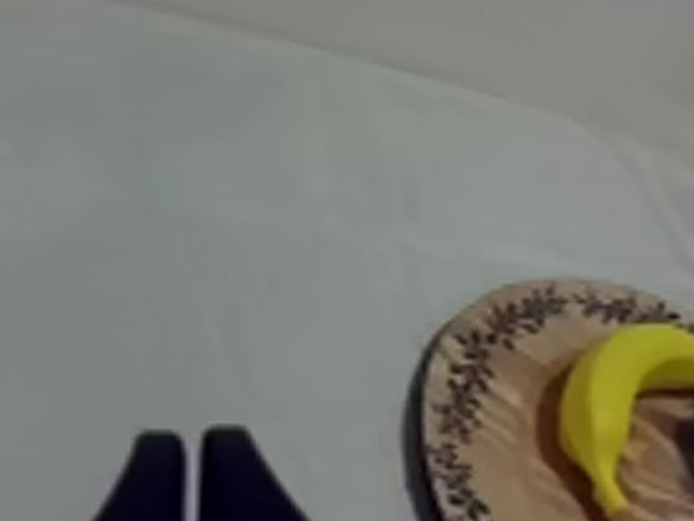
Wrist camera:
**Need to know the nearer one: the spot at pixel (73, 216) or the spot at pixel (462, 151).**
The spot at pixel (73, 216)

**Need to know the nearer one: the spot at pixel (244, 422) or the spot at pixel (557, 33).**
The spot at pixel (244, 422)

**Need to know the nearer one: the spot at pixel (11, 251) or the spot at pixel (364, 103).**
The spot at pixel (11, 251)

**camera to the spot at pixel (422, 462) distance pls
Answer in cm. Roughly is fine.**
41 centimeters

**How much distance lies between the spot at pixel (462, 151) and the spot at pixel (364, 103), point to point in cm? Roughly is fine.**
7 centimeters

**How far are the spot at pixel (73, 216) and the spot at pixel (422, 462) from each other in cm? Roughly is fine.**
20 centimeters

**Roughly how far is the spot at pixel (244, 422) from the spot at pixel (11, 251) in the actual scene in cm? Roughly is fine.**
13 centimeters

